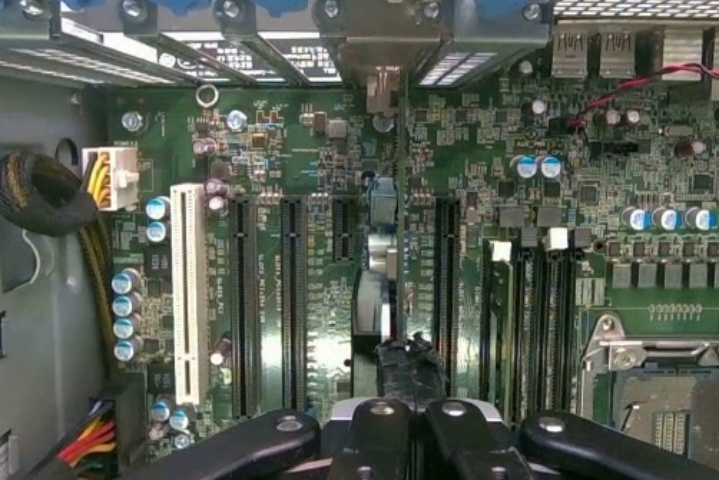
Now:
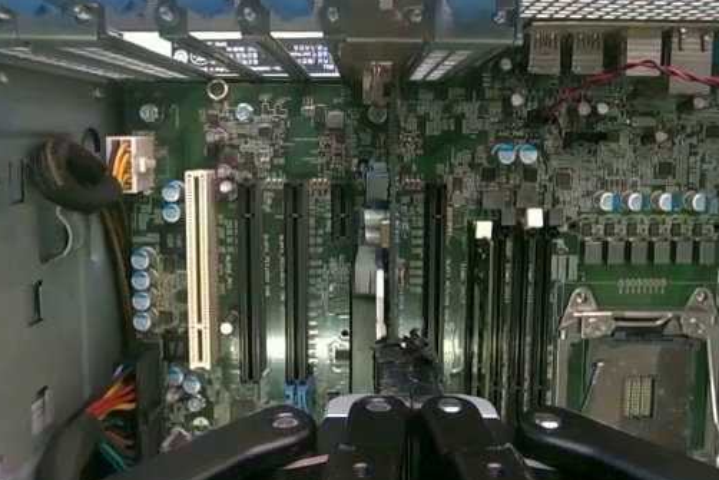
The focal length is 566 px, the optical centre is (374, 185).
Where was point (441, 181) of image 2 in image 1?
[454, 196]
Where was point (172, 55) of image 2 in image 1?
[154, 58]
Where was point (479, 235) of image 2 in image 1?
[496, 258]
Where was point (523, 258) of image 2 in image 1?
[544, 282]
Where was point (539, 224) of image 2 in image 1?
[563, 245]
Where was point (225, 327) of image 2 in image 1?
[215, 357]
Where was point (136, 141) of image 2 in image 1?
[116, 152]
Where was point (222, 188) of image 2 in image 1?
[212, 204]
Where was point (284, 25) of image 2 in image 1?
[273, 22]
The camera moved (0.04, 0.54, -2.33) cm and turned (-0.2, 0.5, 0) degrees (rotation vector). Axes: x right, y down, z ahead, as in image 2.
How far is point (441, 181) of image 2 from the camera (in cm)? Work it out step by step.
Same point in image 1: (454, 196)
Lens distortion: small
Without the rotation = (454, 196) rotated by (0.2, -0.5, 0) degrees = (449, 194)
Shift in y = 194 − 181 = 13 px
Pixels from centre = 194 − 185 = 9 px
Depth = (focal length × move down − pixels from centre × move ahead) ÷ shift = (566 × 0.54 − 9 × (-2.33)) ÷ 13 = (305.64 − (-20.97)) ÷ 13 = 326.61 ÷ 13 = 25.1 cm
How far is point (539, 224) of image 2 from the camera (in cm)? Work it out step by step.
Same point in image 1: (563, 245)
Lens distortion: small
Without the rotation = (563, 245) rotated by (0.2, -0.5, 0) degrees = (557, 243)
Shift in y = 243 − 224 = 19 px
Pixels from centre = 243 − 185 = 58 px
Depth = (focal length × move down − pixels from centre × move ahead) ÷ shift = (566 × 0.54 − 58 × (-2.33)) ÷ 19 = (305.64 − (-135.14)) ÷ 19 = 440.78 ÷ 19 = 23.2 cm
